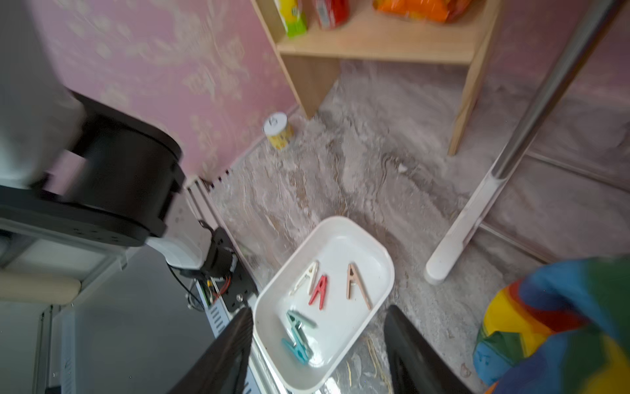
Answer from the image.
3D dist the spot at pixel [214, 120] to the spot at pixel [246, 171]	166 millimeters.
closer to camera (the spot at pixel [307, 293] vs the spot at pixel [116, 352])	The spot at pixel [307, 293].
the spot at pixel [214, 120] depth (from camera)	642 millimeters.
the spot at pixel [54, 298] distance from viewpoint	606 millimeters.
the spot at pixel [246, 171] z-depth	650 millimeters.
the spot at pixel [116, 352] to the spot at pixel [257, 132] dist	642 millimeters.
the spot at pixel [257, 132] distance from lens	750 millimeters.
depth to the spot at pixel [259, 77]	652 millimeters.
